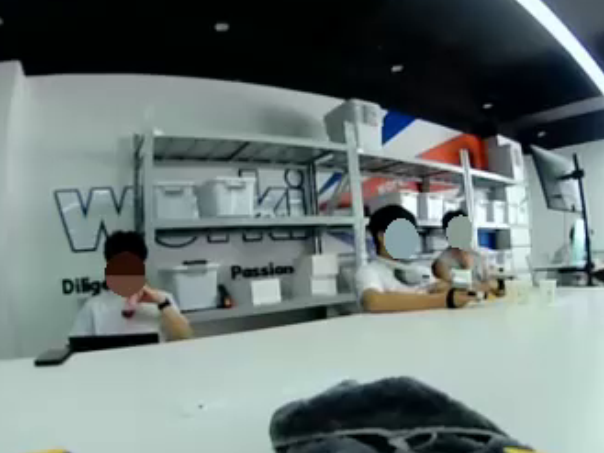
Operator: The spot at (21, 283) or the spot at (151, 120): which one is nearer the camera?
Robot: The spot at (21, 283).
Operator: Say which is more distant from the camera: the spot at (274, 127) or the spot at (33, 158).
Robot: The spot at (274, 127).
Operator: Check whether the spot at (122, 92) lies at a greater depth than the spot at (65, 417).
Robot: Yes.
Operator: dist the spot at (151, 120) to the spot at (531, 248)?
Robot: 5.17 metres.
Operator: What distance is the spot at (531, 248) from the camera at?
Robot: 5.00 metres.
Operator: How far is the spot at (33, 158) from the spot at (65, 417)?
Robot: 2.69 metres.
